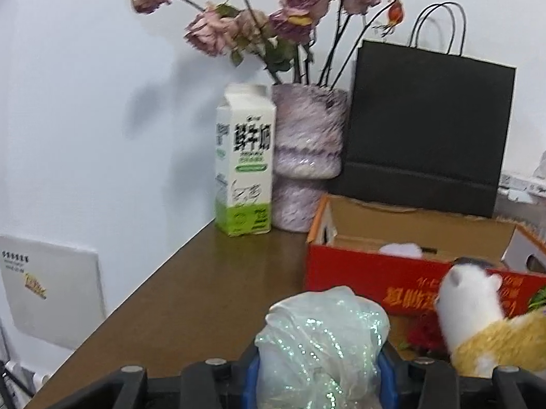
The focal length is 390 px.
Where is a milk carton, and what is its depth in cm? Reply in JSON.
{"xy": [246, 108], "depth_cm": 53.2}
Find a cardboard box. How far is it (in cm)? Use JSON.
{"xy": [350, 230], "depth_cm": 61.9}
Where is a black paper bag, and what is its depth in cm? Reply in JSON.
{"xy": [431, 116], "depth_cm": 55.8}
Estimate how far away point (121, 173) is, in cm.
75.1
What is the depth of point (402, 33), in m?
0.61
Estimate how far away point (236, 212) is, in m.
0.58
